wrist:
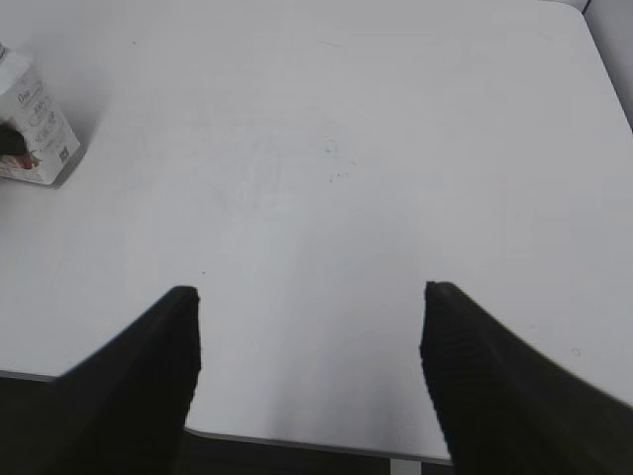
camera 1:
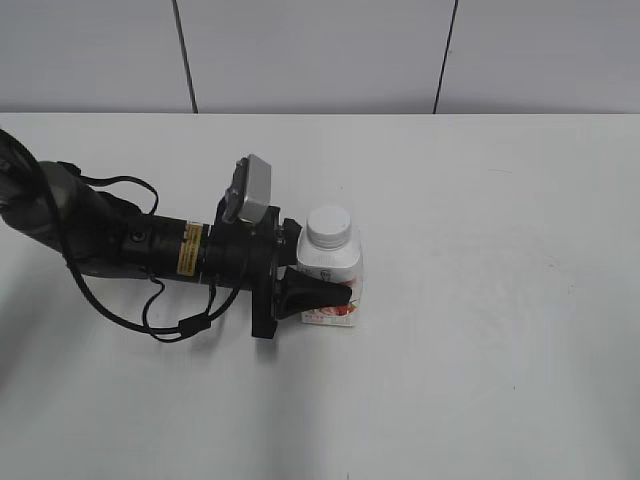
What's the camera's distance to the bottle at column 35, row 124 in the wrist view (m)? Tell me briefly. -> Approximately 0.399 m.
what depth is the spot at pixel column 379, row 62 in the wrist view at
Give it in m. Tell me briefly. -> Depth: 0.565 m.
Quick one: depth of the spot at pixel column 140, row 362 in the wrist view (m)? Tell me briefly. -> Depth: 0.084 m.
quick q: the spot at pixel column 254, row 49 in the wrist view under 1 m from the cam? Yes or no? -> Yes.
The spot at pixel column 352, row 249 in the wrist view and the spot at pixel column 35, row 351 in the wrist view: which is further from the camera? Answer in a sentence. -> I'd go with the spot at pixel column 352, row 249 in the wrist view.
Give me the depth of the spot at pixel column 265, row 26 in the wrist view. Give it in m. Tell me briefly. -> About 0.602 m from the camera.
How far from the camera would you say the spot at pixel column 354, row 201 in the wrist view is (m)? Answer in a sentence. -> I'd say 0.438 m.
